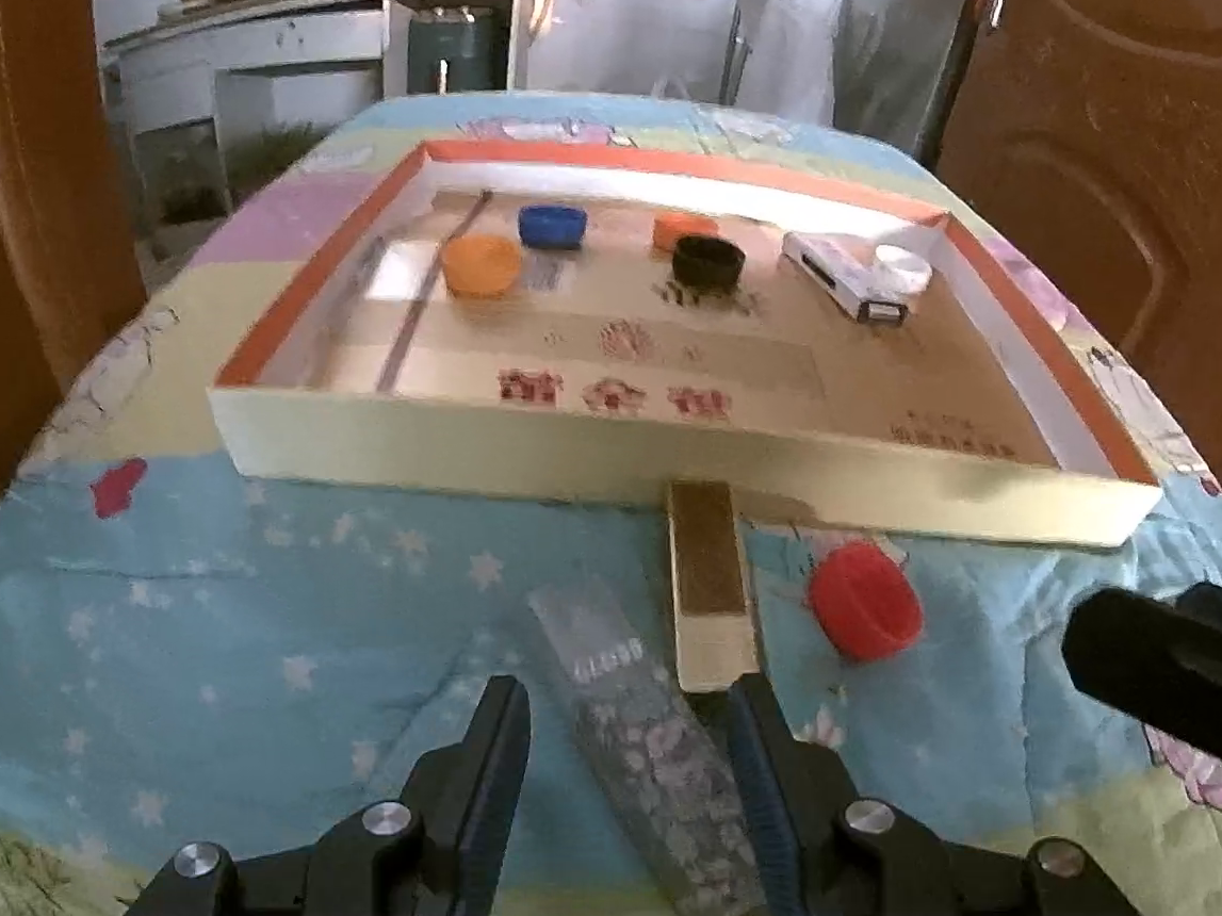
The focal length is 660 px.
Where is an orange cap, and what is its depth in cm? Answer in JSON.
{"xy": [482, 265], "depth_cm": 23.0}
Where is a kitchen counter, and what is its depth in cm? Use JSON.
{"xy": [343, 10], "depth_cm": 110.4}
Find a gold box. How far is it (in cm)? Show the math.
Pixel: (711, 590)
Opposite edges: (671, 589), (745, 584)
Apparent size = √((745 − 671)² + (589 − 584)²) = 74 px
Physical size ≈ 1.7 cm
Distance from the camera = focal length × physical size ÷ apparent size = 660 × 1.7 ÷ 74 = 15.2 cm
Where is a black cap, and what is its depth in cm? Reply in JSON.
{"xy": [707, 262], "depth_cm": 24.6}
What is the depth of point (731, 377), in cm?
22.0
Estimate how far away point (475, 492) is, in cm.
17.5
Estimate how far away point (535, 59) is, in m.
1.617
